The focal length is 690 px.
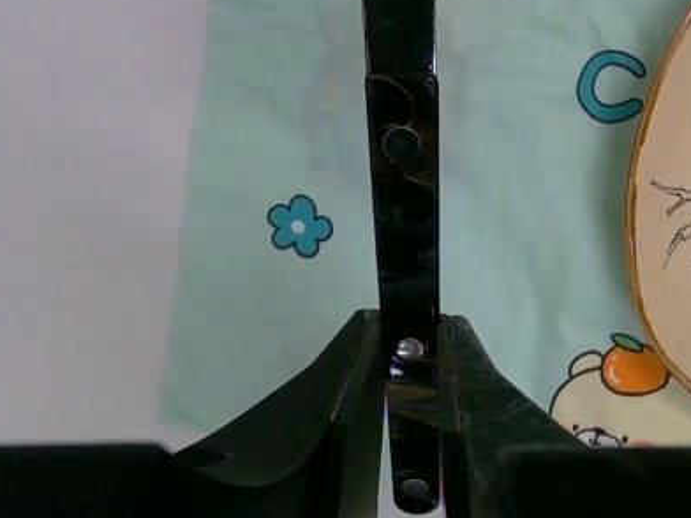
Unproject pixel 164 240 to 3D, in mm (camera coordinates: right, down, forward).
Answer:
(-74, -8, 298)

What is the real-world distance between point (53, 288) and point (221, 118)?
109mm

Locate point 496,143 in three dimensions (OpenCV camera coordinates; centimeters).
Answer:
(5.6, -4.3, 25.1)

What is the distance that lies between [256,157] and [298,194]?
0.022m

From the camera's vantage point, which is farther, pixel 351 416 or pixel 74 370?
pixel 74 370

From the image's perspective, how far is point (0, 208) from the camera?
12.52 inches

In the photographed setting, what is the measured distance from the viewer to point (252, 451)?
77 millimetres

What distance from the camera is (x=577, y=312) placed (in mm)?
253

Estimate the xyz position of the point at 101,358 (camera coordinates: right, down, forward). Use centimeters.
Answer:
(-10.5, 4.3, 31.7)

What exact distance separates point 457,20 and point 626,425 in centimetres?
16.7

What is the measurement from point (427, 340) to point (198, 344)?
18.5cm

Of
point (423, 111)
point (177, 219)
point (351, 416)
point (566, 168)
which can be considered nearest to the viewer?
point (351, 416)

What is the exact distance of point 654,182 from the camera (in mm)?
221

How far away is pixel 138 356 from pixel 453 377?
0.235 meters

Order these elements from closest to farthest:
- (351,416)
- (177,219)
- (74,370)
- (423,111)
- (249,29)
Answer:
(351,416), (423,111), (249,29), (177,219), (74,370)

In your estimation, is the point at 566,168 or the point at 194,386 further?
the point at 194,386

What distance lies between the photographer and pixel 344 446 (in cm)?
8.5

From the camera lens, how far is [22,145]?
1.015 ft

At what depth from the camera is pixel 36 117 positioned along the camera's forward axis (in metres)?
0.305

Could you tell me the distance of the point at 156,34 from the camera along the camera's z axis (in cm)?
28.4

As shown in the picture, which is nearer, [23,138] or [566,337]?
[566,337]

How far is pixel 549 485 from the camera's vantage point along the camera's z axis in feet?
0.104

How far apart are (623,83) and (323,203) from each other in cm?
12.1
